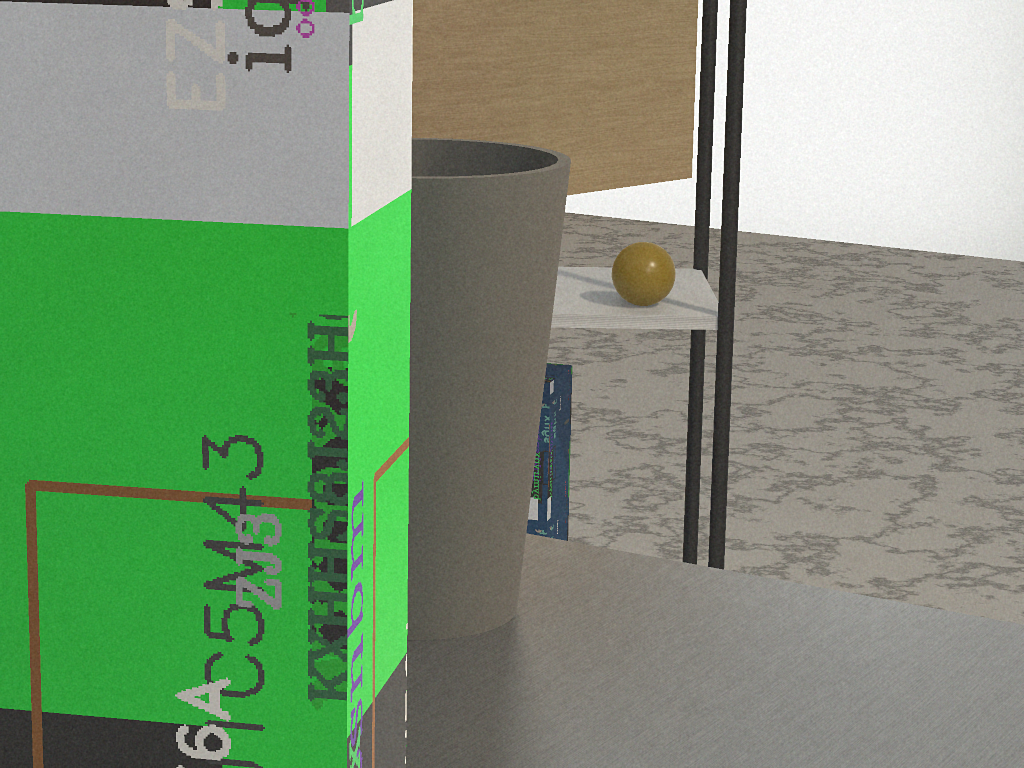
- If I'm looking through this camera, how far away is pixel [778, 708]?
Options: 94.1 cm | 30.2 cm | 53.3 cm
- 53.3 cm
- So how far away from us is pixel [663, 651] in this picture?
Options: 88.3 cm | 56.8 cm | 36.6 cm | 23.5 cm
- 56.8 cm
- What's the as-the-crow-flies distance from pixel [390, 337] to pixel [647, 604]?
Options: 27.2 cm | 39.4 cm
- 27.2 cm
- Kindly provide the distance between pixel [415, 162] and pixel [663, 651].
Options: 13.8 cm | 44.4 cm | 24.8 cm | 79.6 cm
- 13.8 cm
- Depth estimate for pixel [647, 604], please.
Options: 40.3 cm | 60.3 cm | 26.9 cm
- 60.3 cm
